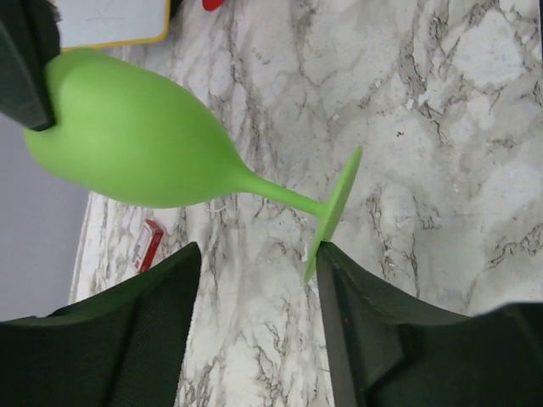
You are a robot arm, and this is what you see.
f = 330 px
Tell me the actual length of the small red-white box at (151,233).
Around 0.073 m long.
